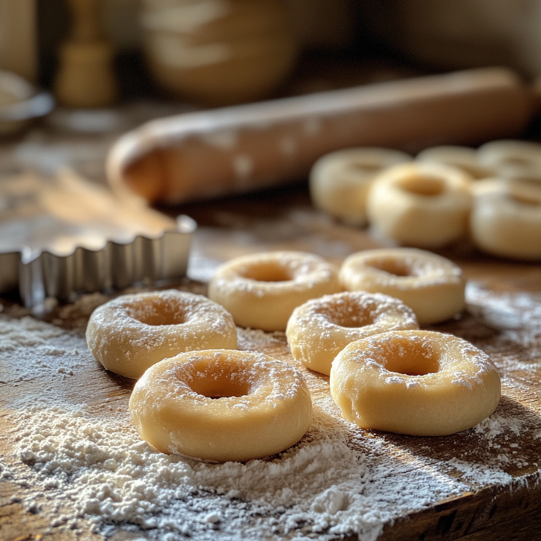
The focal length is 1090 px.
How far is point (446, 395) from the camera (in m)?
0.431
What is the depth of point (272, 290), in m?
0.507
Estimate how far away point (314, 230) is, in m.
0.638
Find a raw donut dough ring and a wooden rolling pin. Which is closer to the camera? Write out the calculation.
Raw donut dough ring: pixel (222, 404), depth ≈ 42.5 cm
Wooden rolling pin: pixel (311, 132), depth ≈ 69.7 cm
Depths: 42.5 < 69.7
Closer to the camera: raw donut dough ring
